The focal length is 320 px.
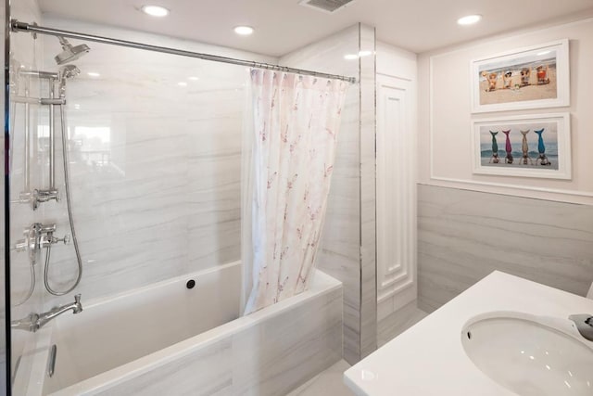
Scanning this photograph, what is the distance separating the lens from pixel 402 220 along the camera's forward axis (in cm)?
279

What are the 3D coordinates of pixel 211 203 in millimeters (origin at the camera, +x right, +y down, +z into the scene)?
(-695, 46, 2602)

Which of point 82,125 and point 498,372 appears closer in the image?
point 498,372

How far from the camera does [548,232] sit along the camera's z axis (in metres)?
2.14

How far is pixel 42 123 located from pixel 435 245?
2980 millimetres

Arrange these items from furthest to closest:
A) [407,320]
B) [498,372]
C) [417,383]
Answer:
[407,320] > [498,372] > [417,383]

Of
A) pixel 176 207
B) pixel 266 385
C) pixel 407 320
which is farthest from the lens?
pixel 407 320

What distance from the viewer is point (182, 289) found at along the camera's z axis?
8.05 feet

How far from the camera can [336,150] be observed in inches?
93.1

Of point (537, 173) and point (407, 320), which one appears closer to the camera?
point (537, 173)

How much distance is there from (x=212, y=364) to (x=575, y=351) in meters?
1.56

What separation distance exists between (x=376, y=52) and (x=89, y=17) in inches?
76.9

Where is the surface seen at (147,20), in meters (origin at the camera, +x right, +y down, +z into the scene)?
(-0.95, -1.13, 2.03)

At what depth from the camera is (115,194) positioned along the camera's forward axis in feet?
7.13

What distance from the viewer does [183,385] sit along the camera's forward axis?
1.60 meters

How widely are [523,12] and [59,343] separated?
11.2 ft

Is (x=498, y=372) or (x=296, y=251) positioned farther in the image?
(x=296, y=251)

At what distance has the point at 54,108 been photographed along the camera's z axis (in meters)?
1.87

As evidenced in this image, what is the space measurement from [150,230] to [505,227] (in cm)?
263

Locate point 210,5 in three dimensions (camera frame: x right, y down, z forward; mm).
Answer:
(-488, -1097, 1805)

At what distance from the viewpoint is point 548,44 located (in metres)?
2.05

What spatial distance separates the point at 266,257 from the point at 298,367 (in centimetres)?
80

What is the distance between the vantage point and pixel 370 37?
85.8 inches
